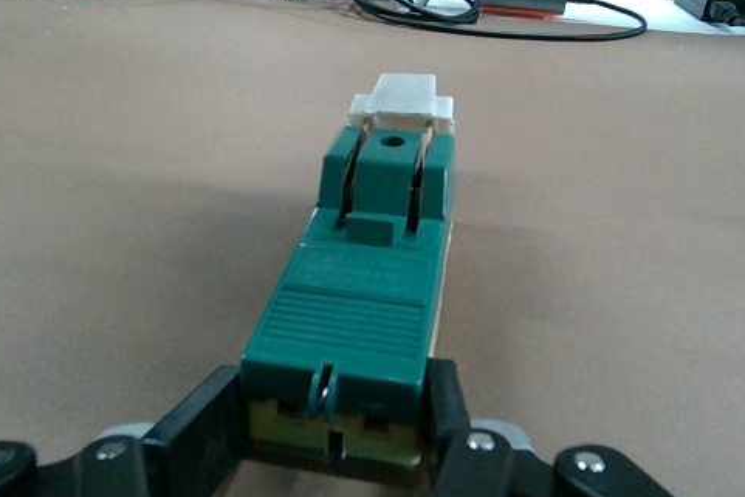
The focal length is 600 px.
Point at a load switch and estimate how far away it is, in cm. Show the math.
Pixel: (360, 281)
Edges: (290, 257), (443, 276)
Size in the image = √((443 − 290)² + (276 − 257)²) = 154 px
Actual size ≈ 4.4 cm
Depth = focal length × actual size ÷ size in the image = 600 × 4.4 ÷ 154 = 17.1 cm
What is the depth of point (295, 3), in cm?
60.7
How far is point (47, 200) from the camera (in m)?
0.26
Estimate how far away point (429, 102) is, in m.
0.22
